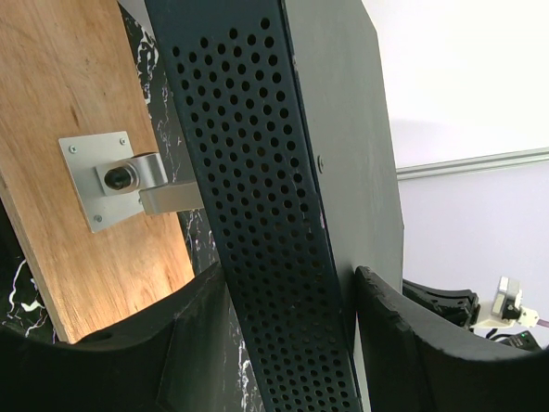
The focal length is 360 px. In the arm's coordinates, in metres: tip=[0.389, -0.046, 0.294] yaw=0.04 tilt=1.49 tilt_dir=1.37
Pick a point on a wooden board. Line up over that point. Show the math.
Wooden board: at (69, 81)
Going straight down, the gripper lands at: (293, 272)
Error right in the image ≈ 0.047 m (measured parallel to the ground, though from here the point appears left of the landing spot)
Error up in the image ≈ 0.249 m
Image right, in the arm's axes = (cos(yaw), sin(yaw)) = (cos(0.04), sin(0.04)) = (0.999, 0.040)
Image up, in the arm's axes = (-sin(yaw), cos(yaw)) = (-0.040, 0.999)
Move = error right * image right + error up * image up = 0.047 * (0.999, 0.040) + 0.249 * (-0.040, 0.999) = (0.037, 0.251) m
Goal = tip + move = (0.389, -0.046) + (0.037, 0.251) = (0.426, 0.205) m
Distance to move = sqrt(0.037^2 + 0.251^2) = 0.254 m
Lined up to begin with (within 0.02 m)? 0.254 >= 0.02, so no
